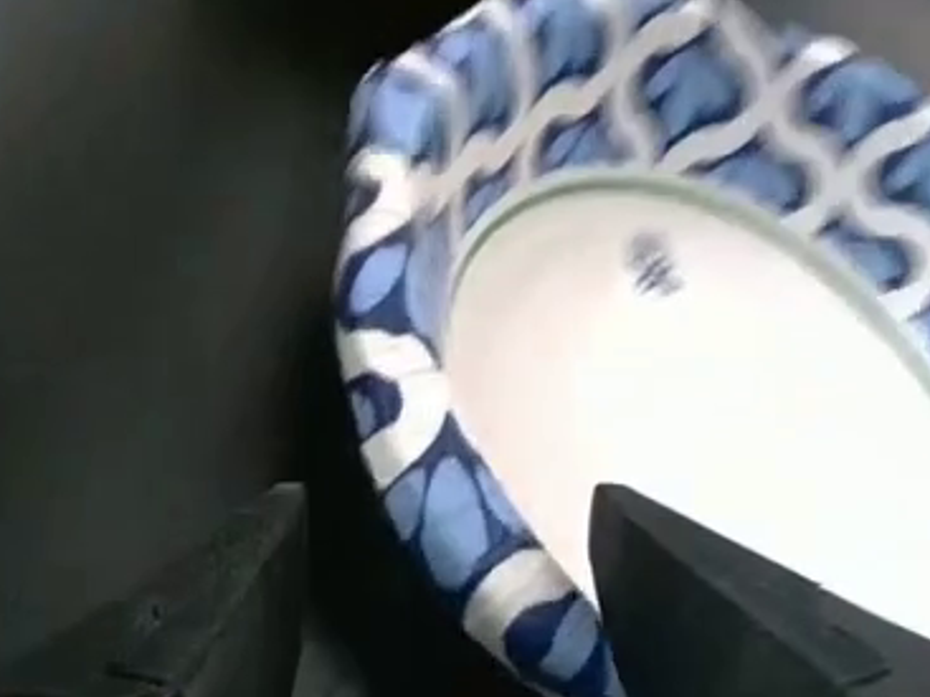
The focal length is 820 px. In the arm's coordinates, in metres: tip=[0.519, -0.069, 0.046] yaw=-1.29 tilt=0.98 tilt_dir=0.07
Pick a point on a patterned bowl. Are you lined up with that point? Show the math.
Patterned bowl: at (726, 394)
Where the gripper would land if it went straight down: (453, 519)
Gap right in the image ≈ 0.084 m
Gap up in the image ≈ 0.057 m
Image right, in the arm's axes = (cos(yaw), sin(yaw)) = (cos(-1.29), sin(-1.29)) = (0.277, -0.961)
Image up, in the arm's axes = (-sin(yaw), cos(yaw)) = (0.961, 0.277)
Move = gap right · image right + gap up · image up = 0.084 · (0.277, -0.961) + 0.057 · (0.961, 0.277) = (0.078, -0.065) m
New position = tip + move = (0.519, -0.069) + (0.078, -0.065) = (0.597, -0.134) m
Length of the move = √(0.078² + (-0.065)²) = 0.102 m
Lined up (within 0.02 m)? 0.102 ≥ 0.02, so no
